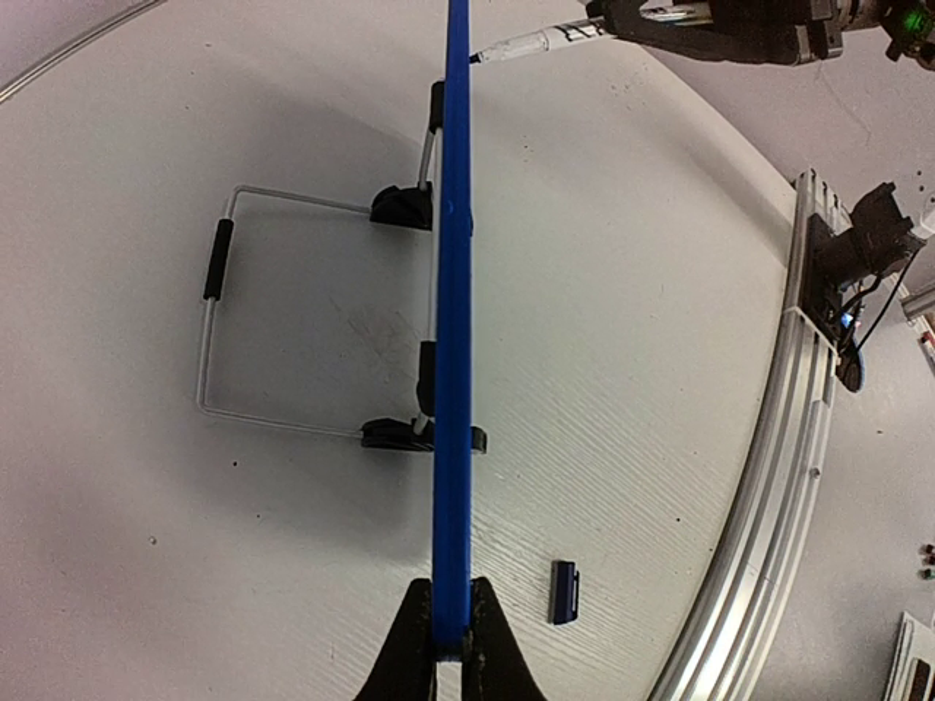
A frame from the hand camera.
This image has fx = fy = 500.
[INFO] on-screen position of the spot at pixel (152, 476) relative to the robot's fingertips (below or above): above
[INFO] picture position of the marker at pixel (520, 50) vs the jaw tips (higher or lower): higher
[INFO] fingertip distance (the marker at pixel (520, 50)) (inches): 7.5
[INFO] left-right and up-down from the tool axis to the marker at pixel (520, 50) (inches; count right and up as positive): [1.0, 4.6]
